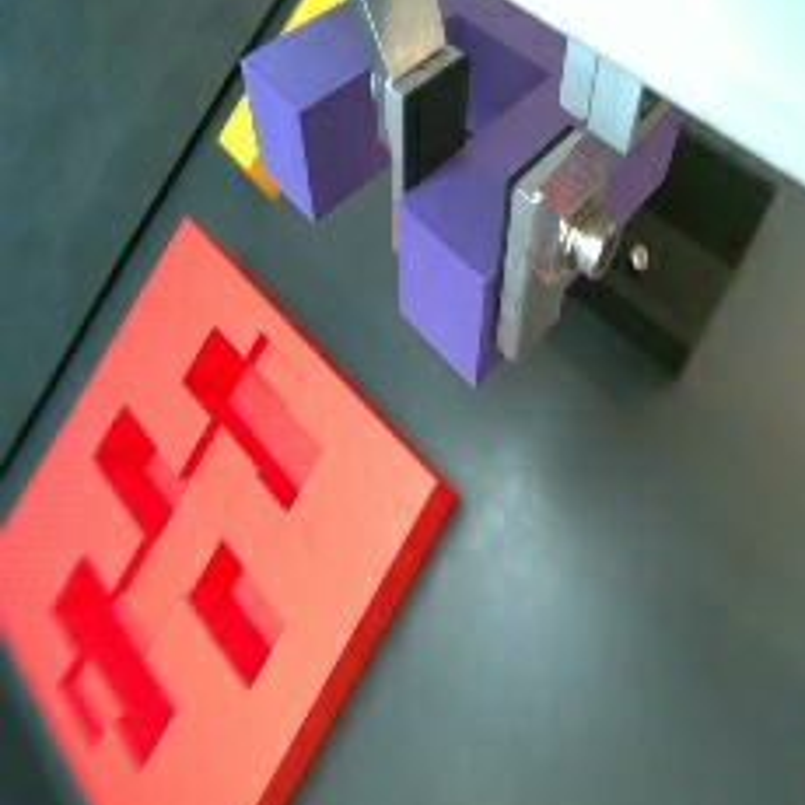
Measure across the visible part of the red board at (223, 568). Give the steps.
Real size ≈ 24.4 cm
Edges: (42, 462), (368, 653)
Apparent size = √((368 − 42)² + (653 − 462)²) = 378 px
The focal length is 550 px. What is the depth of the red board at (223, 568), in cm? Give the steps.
Distance from the camera = focal length × real size / apparent size = 550 × 24.4 / 378 = 35.5 cm
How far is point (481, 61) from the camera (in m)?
0.197
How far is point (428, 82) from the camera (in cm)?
13.8
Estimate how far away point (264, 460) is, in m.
0.356
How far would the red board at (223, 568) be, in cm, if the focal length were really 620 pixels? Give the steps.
Distance from the camera = focal length × real size / apparent size = 620 × 24.4 / 378 = 40.0 cm
